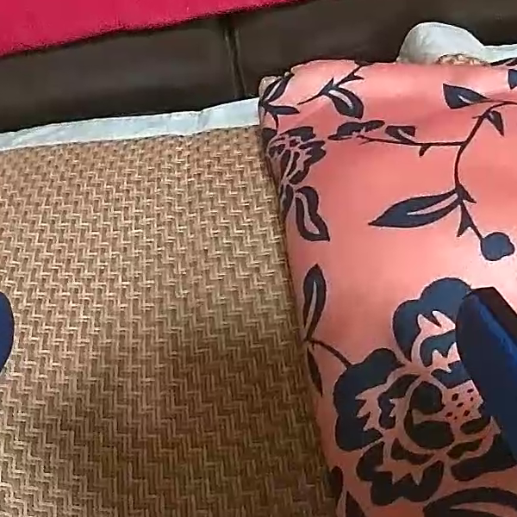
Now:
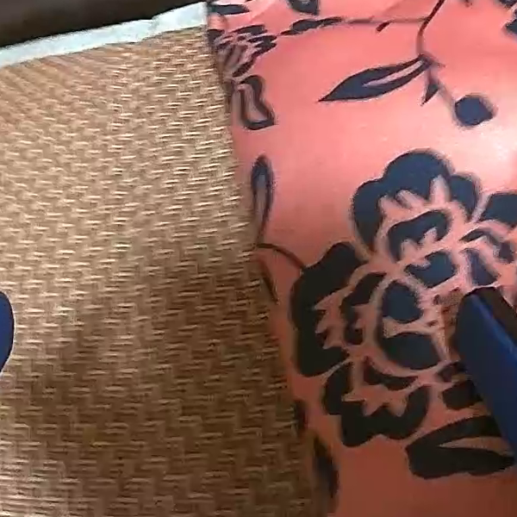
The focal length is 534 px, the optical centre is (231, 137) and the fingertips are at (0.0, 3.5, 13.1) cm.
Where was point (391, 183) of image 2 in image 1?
[426, 304]
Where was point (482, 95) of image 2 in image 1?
[506, 233]
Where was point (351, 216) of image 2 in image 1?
[392, 328]
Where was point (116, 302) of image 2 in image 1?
[169, 377]
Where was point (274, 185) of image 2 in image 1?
[325, 293]
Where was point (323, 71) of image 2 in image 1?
[372, 194]
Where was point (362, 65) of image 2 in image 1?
[406, 192]
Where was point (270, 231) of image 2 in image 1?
[320, 331]
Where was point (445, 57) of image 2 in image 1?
[477, 191]
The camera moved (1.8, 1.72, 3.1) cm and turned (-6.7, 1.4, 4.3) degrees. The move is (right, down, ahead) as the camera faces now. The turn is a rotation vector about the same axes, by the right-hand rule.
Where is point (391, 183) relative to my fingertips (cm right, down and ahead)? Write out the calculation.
Same point in image 1: (426, 304)
Lens distortion: too large to triangulate
Depth by eye ≈ 13.9 cm
Right of the camera = (x - centre x) * depth / focal length = (391 - 231) * 13.9 / 534 = 4.2 cm
Down from the camera = (y - centre y) * depth / focal length = (183 - 137) * 13.9 / 534 = 1.2 cm
From the fingertips = (right, down, depth) - fingertips = (4.2, 1.2, 13.9) - (0.0, 3.5, 13.1) = (4.2, -2.3, 0.8) cm
Between the fingers? no
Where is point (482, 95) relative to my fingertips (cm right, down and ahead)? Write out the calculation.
Same point in image 1: (506, 233)
Lens distortion: too large to triangulate
Depth by eye ≈ 14.4 cm
Right of the camera ≈ 7.4 cm
Down from the camera ≈ -1.2 cm
From the fingertips = (right, down, depth) - fingertips = (7.4, -1.2, 14.4) - (0.0, 3.5, 13.1) = (7.4, -4.7, 1.3) cm
Between the fingers? no
